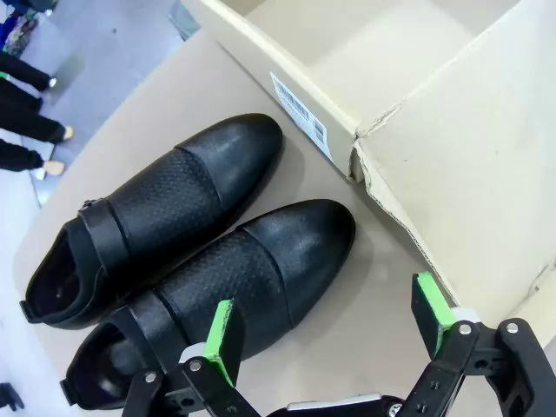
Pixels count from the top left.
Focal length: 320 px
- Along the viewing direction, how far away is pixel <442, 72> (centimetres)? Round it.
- It's 13 cm away.
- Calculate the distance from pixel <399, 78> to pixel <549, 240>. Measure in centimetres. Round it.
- They're about 19 cm apart.
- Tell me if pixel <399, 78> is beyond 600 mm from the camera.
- no
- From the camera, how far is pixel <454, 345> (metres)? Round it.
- 0.08 m or so.
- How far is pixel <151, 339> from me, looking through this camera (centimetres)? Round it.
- The camera is 18 cm from pixel <151, 339>.
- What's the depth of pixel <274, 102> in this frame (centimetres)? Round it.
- 27 cm.
